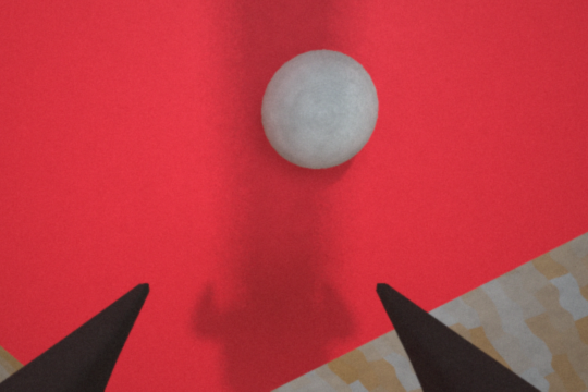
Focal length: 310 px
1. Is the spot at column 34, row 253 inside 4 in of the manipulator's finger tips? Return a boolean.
False
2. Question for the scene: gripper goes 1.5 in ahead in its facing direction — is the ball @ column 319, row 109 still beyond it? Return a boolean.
True
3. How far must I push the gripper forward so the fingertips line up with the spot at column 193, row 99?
5.3 in.
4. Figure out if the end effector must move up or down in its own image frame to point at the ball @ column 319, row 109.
Up.
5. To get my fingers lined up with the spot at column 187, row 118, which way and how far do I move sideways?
Left: 2.2 in.
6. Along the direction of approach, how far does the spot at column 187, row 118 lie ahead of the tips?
5.3 in.
